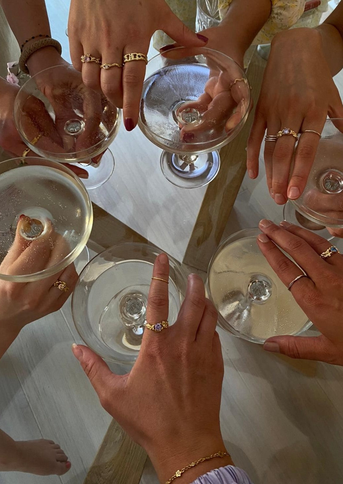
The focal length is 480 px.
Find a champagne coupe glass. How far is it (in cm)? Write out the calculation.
Position in the image: (192, 111)
Edges: (185, 187), (199, 48)
Apparent size = sqrt((199 - 185)**2 + (187 - 48)**2) = 140 px
Real size ~ 14.0 cm
Depth = focal length * real size / apparent size = 480 * 14.0 / 140 = 48.0 cm
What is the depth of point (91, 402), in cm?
53.0
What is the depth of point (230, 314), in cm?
49.0
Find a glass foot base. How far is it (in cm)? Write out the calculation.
Position in the image: (190, 169)
Edges: (161, 169), (219, 168)
Apparent size = sqrt((219 - 161)**2 + (169 - 168)**2) = 58 px
Real size ~ 7.0 cm
Depth = focal length * real size / apparent size = 480 * 7.0 / 58 = 57.9 cm
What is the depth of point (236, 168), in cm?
55.0
